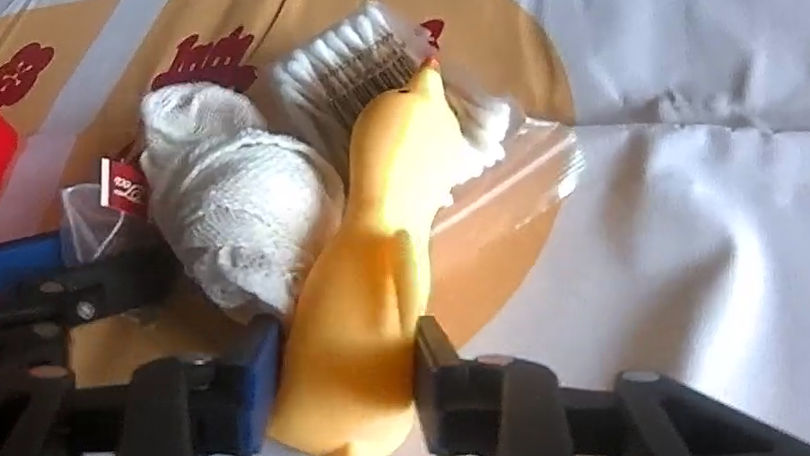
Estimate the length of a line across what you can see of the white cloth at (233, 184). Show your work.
True span ≈ 4.2 cm
Edges: (178, 256), (273, 134)
Span in pixels = √((273 - 178)² + (256 - 134)²) = 155 px
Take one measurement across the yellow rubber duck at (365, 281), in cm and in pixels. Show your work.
True span ≈ 2.6 cm
Edges: (310, 271), (429, 294)
Span in pixels = √((429 - 310)² + (294 - 271)²) = 121 px
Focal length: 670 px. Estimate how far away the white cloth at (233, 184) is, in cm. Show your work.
Distance from the camera = focal length × true span / span in pixels = 670 × 4.2 / 155 = 18.2 cm
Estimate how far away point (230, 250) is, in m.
0.159
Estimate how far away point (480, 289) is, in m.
0.187
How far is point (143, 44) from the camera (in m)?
0.325
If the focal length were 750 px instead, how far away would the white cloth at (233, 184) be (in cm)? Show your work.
Distance from the camera = focal length × true span / span in pixels = 750 × 4.2 / 155 = 20.3 cm
